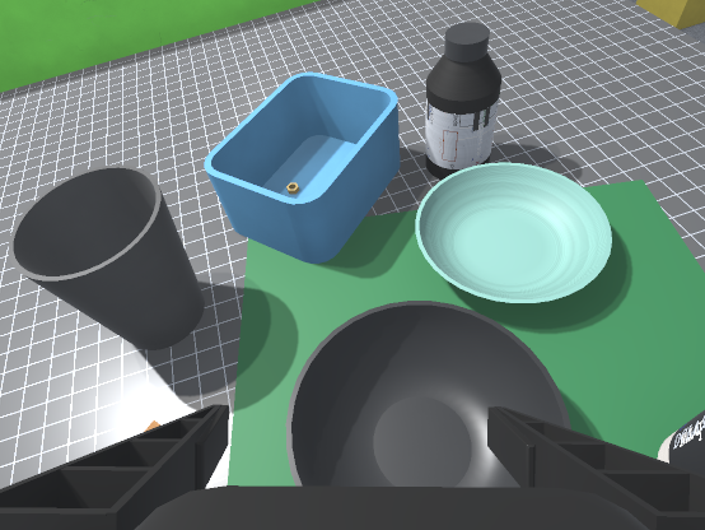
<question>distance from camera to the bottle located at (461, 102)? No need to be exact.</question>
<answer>34cm</answer>
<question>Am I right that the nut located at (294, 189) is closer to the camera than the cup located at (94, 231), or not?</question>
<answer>No</answer>
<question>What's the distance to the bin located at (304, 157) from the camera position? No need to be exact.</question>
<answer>44cm</answer>
